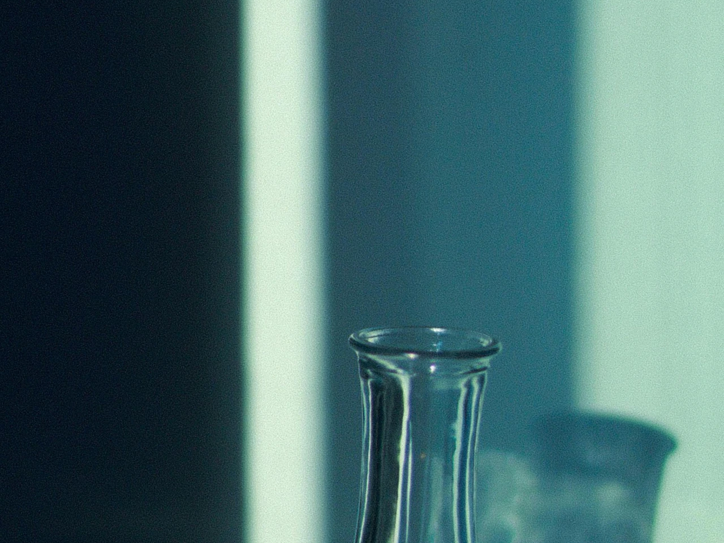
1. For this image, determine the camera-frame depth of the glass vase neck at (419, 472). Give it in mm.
593
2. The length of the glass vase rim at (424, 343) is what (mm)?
42
